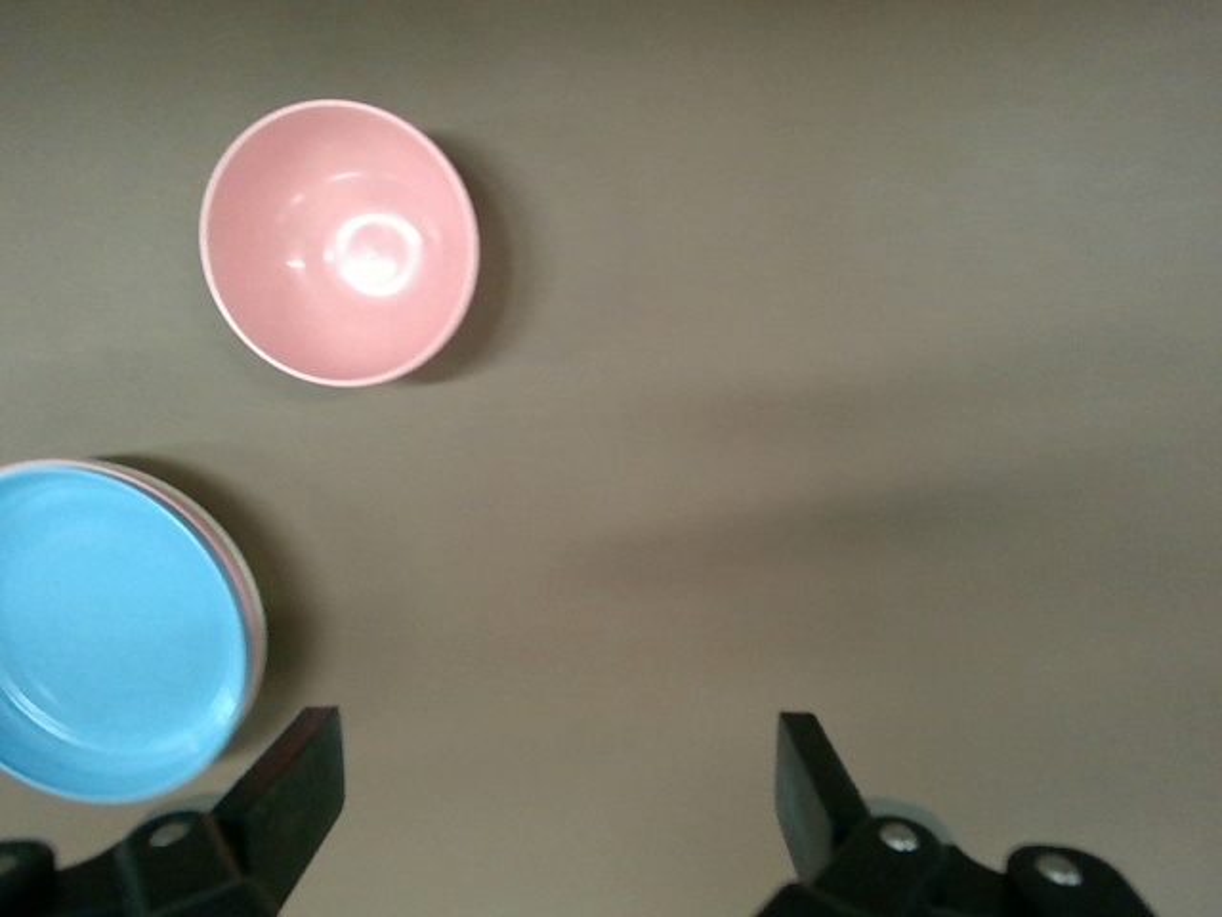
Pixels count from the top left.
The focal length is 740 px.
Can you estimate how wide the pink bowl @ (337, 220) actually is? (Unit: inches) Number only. 5.5
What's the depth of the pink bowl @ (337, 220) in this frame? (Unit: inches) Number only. 15.5
